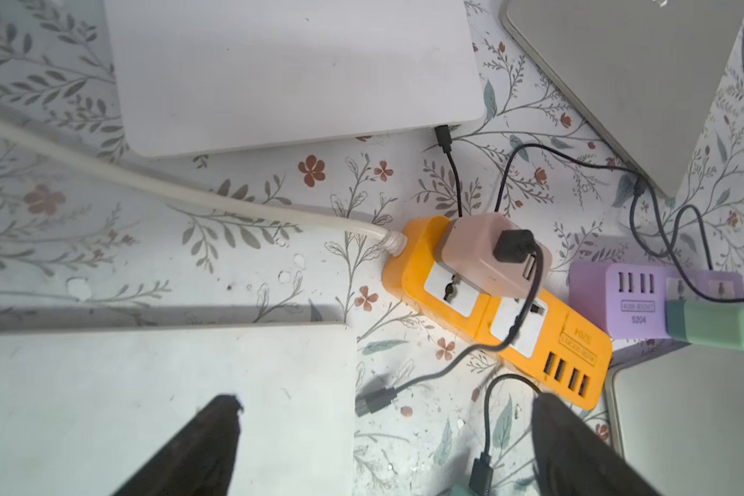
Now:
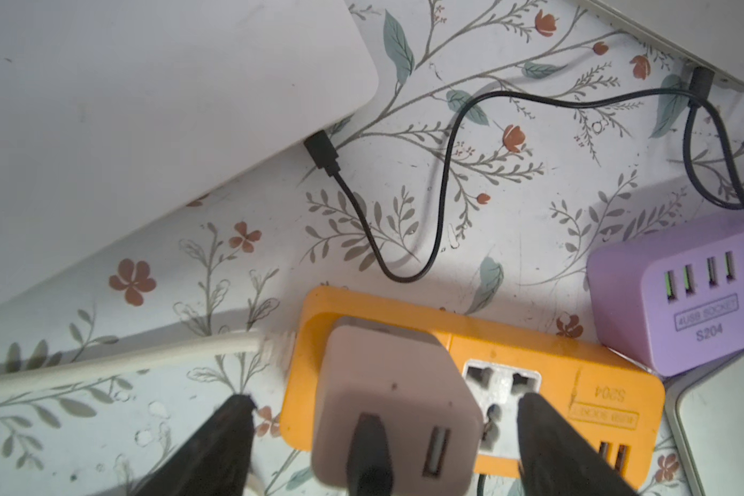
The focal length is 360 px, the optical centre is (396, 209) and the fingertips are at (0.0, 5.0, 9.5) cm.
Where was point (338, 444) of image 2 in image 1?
[490, 240]
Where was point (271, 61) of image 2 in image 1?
[435, 78]
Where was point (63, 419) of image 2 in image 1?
[238, 242]
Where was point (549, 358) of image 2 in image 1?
[553, 299]
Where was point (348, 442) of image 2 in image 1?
[495, 241]
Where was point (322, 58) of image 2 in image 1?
[459, 87]
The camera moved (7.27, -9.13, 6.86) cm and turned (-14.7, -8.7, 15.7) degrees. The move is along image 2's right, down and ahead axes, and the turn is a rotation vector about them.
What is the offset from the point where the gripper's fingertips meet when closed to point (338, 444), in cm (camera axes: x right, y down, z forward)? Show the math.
Match in image 1: (490, 240)
Lens distortion: small
With the camera's turn undone = (490, 240) rotated by (14.7, 8.7, -15.7) degrees = (546, 110)
Disparity in y = 110 − 444 = -334 px
Pixels from centre = 110 − 209 = -99 px
Depth = (focal length × move down − pixels from centre × move ahead) / disparity = (360 × (-9.13) − (-99) × 6.86) / (-334) = (-3286.8 − (-679.14)) / (-334) = -2607.66 / (-334) = 7.8 cm
Right of the camera ≈ -1.3 cm
Down from the camera ≈ 4.8 cm
From the fingertips = (right, down, depth) − fingertips = (-1.3, 4.8, 7.8) − (0.0, 5.0, 9.5) = (-1.3, -0.2, -1.7) cm
Would the fingertips close on that exact spot? maybe
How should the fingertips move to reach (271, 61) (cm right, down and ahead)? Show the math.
Match in image 1: (435, 78)
Lens distortion: small
With the camera's turn undone = (435, 78) rotated by (14.7, 8.7, -15.7) degrees = (443, -59)
Disparity in x = 443 − 271 = 172 px
Pixels from centre = 443 − 396 = 47 px
Depth = (focal length × move right − pixels from centre × move ahead) / disparity = (360 × 7.27 − 47 × 6.86) / 172 = (2617.2 − 322.42) / 172 = 2294.78 / 172 = 13.3 cm
Right of the camera ≈ -4.6 cm
Down from the camera ≈ -5.2 cm
From the fingertips = (right, down, depth) − fingertips = (-4.6, -5.2, 13.3) − (0.0, 5.0, 9.5) = (-4.6, -10.2, 3.8) cm
Would the fingertips close on that exact spot? no
